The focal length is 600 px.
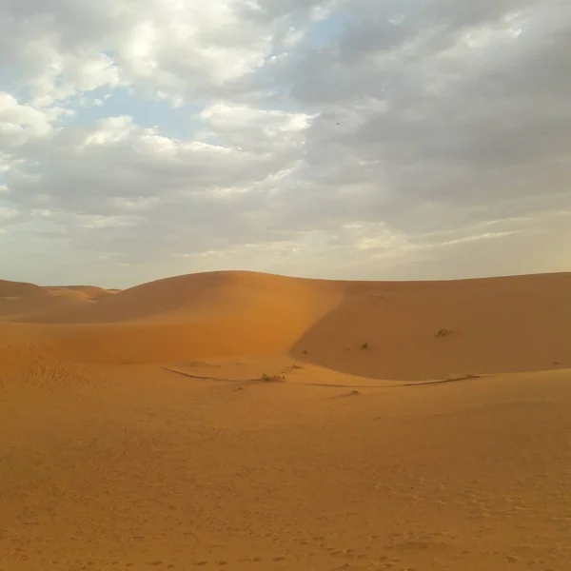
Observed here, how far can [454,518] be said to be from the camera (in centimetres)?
648

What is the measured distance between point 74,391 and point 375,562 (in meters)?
12.6

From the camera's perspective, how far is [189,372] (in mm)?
19031

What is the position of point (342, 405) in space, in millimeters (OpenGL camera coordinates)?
(1213, -2578, -12789)

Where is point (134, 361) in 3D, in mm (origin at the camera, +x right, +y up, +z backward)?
(-5360, -2688, -21219)

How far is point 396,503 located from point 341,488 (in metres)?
0.97

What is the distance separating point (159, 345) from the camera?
75.0 feet

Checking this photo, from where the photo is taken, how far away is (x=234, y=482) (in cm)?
861

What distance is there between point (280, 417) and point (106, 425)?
3.62m

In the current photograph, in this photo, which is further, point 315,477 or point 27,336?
point 27,336

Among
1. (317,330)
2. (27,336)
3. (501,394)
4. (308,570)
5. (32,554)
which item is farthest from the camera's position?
(317,330)

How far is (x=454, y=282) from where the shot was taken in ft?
120

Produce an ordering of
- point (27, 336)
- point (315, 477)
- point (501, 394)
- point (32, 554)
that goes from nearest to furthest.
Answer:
1. point (32, 554)
2. point (315, 477)
3. point (501, 394)
4. point (27, 336)

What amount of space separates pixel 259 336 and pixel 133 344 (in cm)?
598

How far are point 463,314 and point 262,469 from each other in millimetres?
22064

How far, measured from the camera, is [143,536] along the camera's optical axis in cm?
705

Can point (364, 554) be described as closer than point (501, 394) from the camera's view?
Yes

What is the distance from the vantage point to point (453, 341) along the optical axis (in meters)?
25.4

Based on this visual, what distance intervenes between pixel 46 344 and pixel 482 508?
17.4m

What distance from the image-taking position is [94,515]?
787 cm

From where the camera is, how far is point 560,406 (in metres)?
9.99

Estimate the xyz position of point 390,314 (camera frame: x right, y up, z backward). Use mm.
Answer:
(5294, -1461, -30062)
